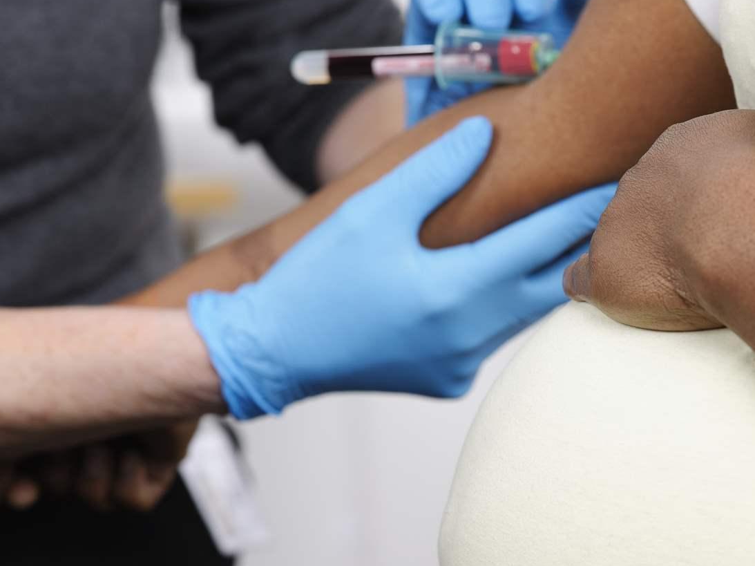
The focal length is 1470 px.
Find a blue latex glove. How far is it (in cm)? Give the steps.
Pixel: (392, 291)
Opposite edges: (215, 366), (611, 196)
Span in the image = sqrt((611 - 215)^2 + (366 - 196)^2) = 431 px
True span ≈ 19.4 cm
Distance from the camera = focal length * true span / span in the image = 1470 * 19.4 / 431 = 66.2 cm
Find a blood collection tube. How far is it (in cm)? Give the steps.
Pixel: (438, 58)
Opposite edges: (292, 68), (559, 50)
Span in the image = sqrt((559 - 292)^2 + (68 - 50)^2) = 268 px
True span ≈ 12.2 cm
Distance from the camera = focal length * true span / span in the image = 1470 * 12.2 / 268 = 66.9 cm
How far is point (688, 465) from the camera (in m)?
0.460
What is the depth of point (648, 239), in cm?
47.7
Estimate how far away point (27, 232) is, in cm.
76.1
